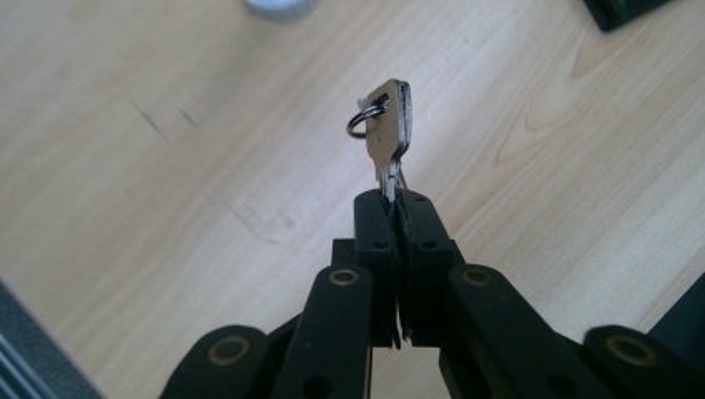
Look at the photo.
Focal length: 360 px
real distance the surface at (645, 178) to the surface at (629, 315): 0.080 meters
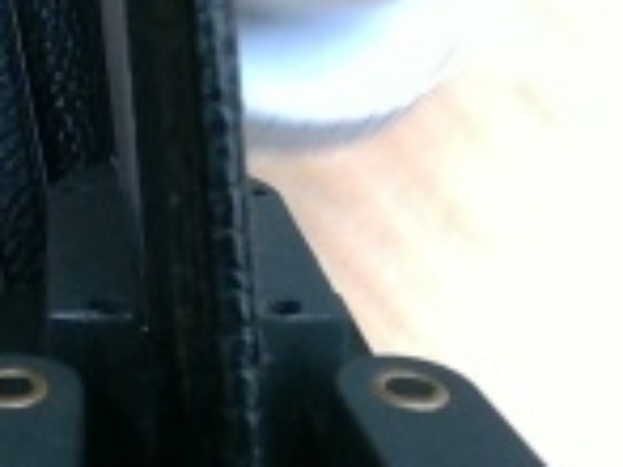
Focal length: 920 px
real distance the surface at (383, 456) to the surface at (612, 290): 0.222 meters
